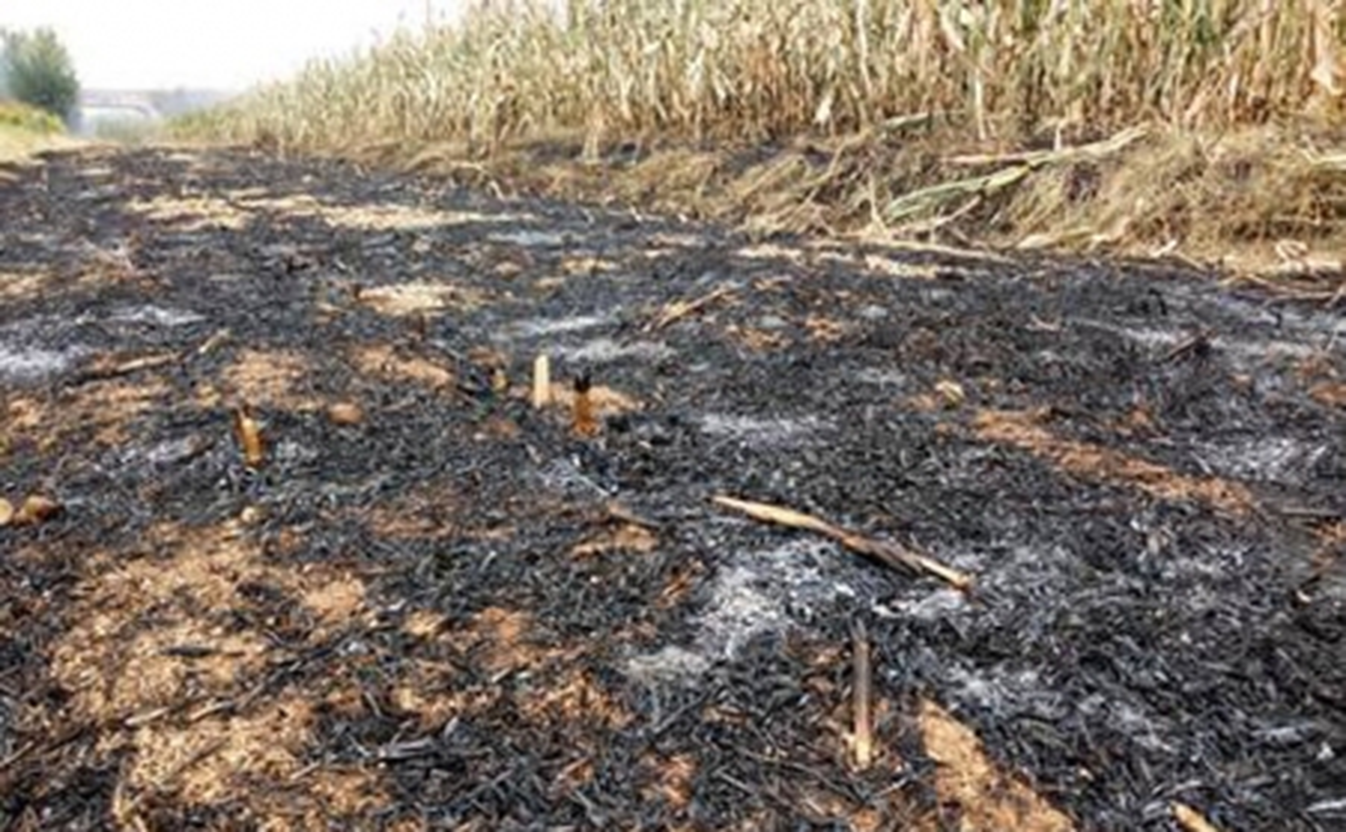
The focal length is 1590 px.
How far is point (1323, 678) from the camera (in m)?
2.012
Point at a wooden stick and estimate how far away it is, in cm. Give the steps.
Pixel: (852, 541)
Opposite edges: (720, 496), (971, 582)
Apparent size = sqrt((971 - 720)^2 + (582 - 496)^2) = 265 px
Physical size ≈ 38.0 cm
Depth = focal length * physical size / apparent size = 1590 * 38.0 / 265 = 228.0 cm
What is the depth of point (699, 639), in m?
2.104
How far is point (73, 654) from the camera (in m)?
2.088
